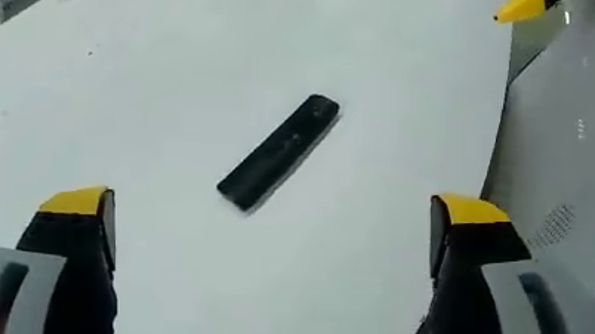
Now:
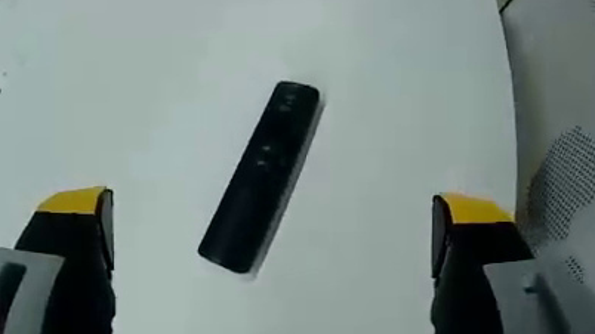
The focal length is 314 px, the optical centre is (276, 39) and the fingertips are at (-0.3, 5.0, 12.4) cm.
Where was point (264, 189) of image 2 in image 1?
[280, 160]
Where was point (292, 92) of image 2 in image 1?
[323, 103]
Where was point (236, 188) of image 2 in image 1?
[259, 153]
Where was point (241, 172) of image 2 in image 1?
[267, 144]
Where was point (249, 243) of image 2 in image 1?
[256, 191]
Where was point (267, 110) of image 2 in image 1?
[298, 110]
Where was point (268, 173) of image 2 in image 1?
[287, 151]
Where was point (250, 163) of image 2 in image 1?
[275, 141]
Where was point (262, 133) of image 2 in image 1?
[290, 125]
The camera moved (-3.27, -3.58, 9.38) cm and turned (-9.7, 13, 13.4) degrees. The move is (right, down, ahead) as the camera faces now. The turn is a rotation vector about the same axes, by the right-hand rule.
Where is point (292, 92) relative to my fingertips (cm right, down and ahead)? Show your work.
In image 1: (323, 103)
Lens distortion: small
Without the rotation = (323, 103) rotated by (9.7, -13, -13.4) degrees = (259, 45)
Disparity in y = 45 - 92 = -47 px
Pixels from centre = 45 - 39 = 6 px
Depth = (focal length * move down - pixels from centre * move ahead) / disparity = (314 * (-3.58) - 6 * 9.38) / (-47) = (-1124.12 - 56.28) / (-47) = -1180.4 / (-47) = 25.1 cm
Right of the camera = (x - centre x) * depth / focal length = (292 - 276) * 25.1 / 314 = 1.3 cm
Down from the camera = (y - centre y) * depth / focal length = (92 - 39) * 25.1 / 314 = 4.2 cm
Offset = (right, down, depth) - fingertips = (1.3, 4.2, 25.1) - (-0.3, 5.0, 12.4) = (1.6, -0.8, 12.7) cm
Between the fingers? no
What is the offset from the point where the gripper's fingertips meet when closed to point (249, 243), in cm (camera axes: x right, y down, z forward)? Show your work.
In image 1: (256, 191)
Lens distortion: too large to triangulate
Depth ≈ 17.2 cm
Right of the camera ≈ -1.7 cm
Down from the camera ≈ 13.2 cm
Offset = (right, down, depth) - fingertips = (-1.7, 13.2, 17.2) - (-0.3, 5.0, 12.4) = (-1.4, 8.2, 4.8) cm
Between the fingers? no
